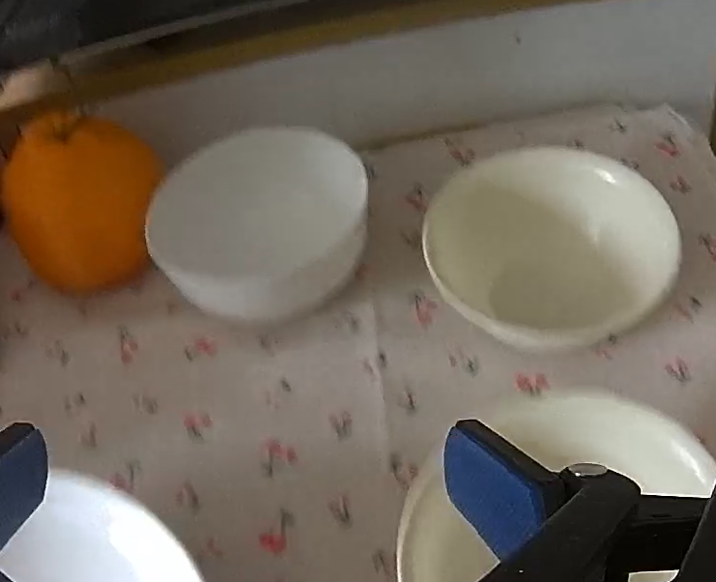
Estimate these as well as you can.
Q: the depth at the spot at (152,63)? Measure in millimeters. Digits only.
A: 403
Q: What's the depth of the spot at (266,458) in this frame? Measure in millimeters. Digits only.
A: 309
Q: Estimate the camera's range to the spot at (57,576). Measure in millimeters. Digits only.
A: 251
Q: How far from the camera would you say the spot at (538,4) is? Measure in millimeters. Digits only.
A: 396
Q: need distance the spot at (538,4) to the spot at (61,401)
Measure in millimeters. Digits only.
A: 349
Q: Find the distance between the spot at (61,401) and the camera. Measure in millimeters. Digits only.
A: 342
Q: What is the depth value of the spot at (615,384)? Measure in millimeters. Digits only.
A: 304
